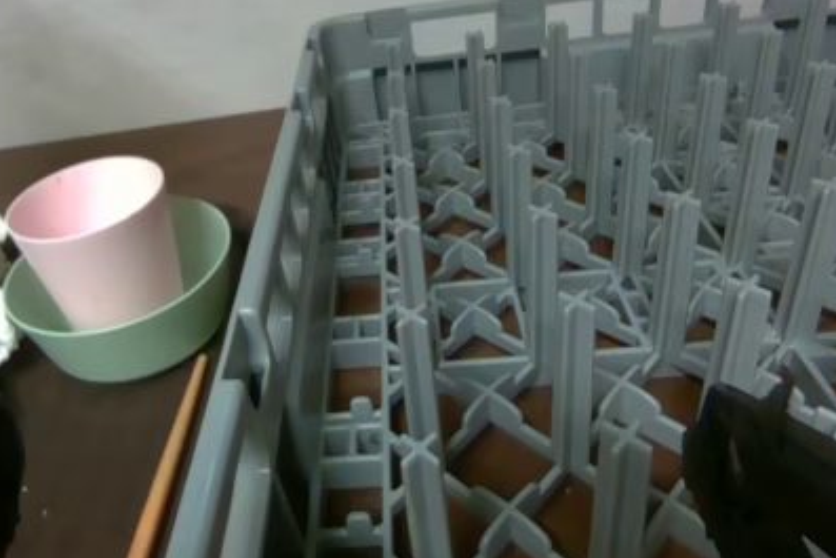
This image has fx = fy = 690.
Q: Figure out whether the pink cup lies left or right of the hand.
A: Left.
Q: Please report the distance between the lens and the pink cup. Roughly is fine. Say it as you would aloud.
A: Thirty-one centimetres.
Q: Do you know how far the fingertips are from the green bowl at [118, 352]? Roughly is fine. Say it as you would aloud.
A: Twenty-five centimetres.
